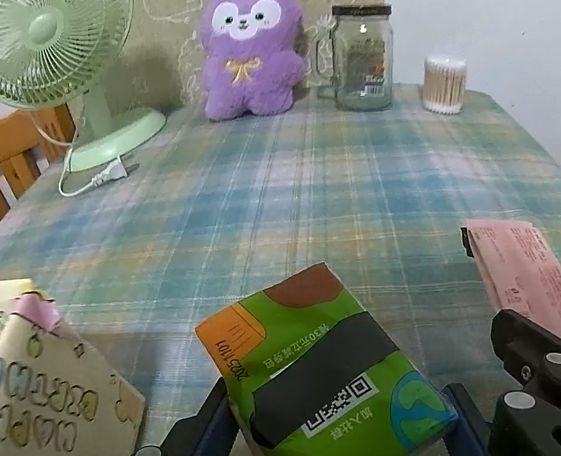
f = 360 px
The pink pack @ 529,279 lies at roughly 5 in from the camera.
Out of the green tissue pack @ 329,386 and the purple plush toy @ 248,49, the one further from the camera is the purple plush toy.
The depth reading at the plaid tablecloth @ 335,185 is 12 in.
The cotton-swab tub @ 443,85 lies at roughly 16 in from the camera.
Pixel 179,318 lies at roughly 8 in from the camera.
